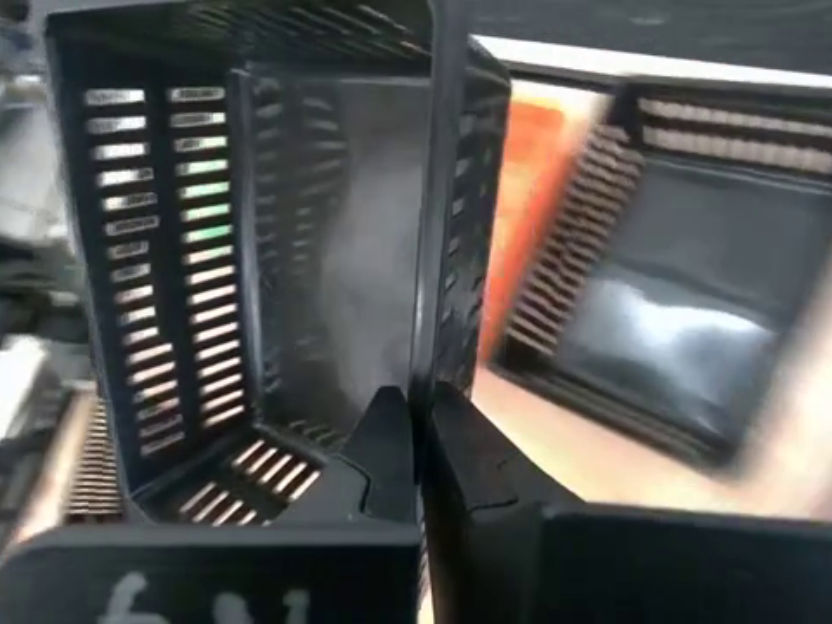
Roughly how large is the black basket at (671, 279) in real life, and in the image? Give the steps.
True size ~ 20.6 cm
Opposite edges: (610, 424), (761, 87)
Size in pixels = sqrt((761 - 610)**2 + (424 - 87)**2) = 369 px
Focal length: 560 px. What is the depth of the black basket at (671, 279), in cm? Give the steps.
Distance = focal length * true size / size in pixels = 560 * 20.6 / 369 = 31.3 cm
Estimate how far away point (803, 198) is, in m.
0.28
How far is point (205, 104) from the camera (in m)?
0.17
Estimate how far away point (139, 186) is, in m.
0.16
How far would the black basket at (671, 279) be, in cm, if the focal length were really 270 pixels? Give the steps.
Distance = focal length * true size / size in pixels = 270 * 20.6 / 369 = 15.1 cm
